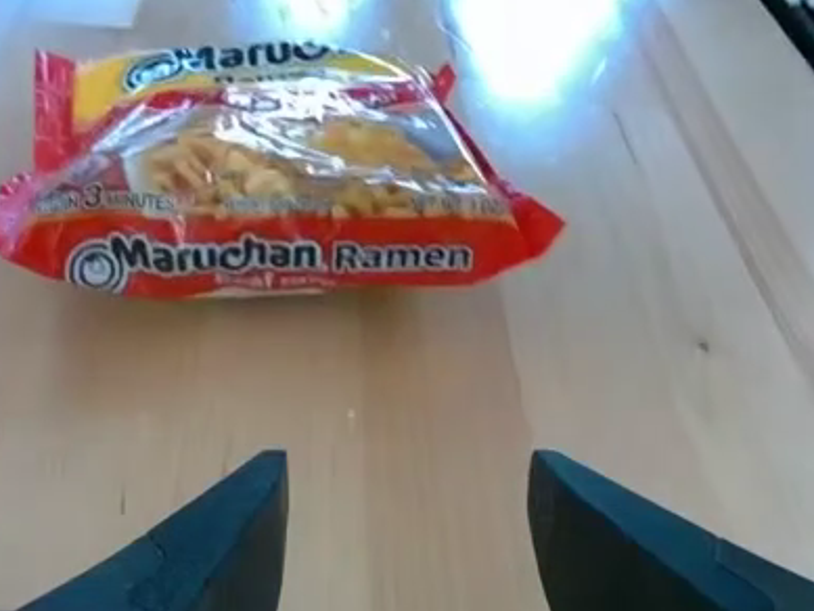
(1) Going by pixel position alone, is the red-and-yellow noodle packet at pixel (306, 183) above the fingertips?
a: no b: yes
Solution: b
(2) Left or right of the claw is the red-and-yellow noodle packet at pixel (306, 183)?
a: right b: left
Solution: b
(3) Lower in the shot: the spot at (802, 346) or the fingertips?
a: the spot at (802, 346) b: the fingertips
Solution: b
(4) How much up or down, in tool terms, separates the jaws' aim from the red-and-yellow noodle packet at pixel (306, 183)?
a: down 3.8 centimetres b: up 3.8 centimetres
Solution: b
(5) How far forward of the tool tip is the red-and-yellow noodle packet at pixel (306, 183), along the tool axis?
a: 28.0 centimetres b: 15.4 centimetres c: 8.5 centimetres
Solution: c
